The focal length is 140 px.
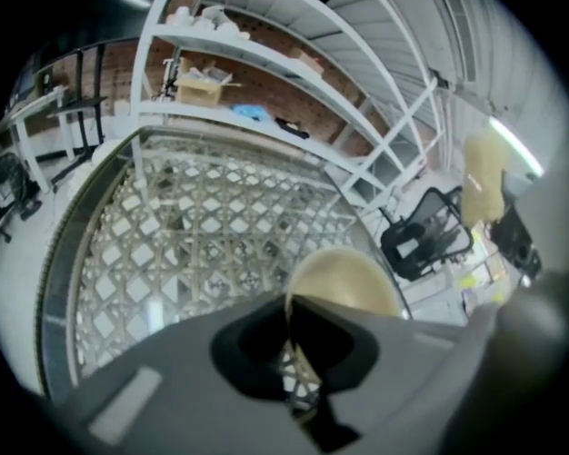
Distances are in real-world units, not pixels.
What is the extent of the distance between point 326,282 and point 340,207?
305 millimetres

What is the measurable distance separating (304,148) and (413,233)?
3.338ft

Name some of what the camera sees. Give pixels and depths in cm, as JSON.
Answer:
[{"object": "bowl", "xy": [346, 279], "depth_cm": 13.0}]

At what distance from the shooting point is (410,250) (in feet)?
2.527

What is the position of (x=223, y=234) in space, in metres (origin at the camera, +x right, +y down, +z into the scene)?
(-0.084, 0.010, 0.178)

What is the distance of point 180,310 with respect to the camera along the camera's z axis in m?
0.104

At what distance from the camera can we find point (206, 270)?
142mm

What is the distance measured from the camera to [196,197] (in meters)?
0.190

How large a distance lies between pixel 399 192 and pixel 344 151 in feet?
3.054

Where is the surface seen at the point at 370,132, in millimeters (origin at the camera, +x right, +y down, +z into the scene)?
(703, -791, 879)

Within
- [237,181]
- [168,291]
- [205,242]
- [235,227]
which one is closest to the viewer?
[168,291]

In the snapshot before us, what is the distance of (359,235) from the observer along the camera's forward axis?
341mm

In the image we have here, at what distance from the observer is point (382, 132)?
1403 millimetres

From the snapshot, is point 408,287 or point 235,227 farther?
point 408,287

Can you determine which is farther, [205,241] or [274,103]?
[274,103]

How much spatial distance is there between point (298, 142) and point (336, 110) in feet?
2.209

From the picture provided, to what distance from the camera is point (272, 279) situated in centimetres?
17.3

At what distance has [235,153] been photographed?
0.306 meters
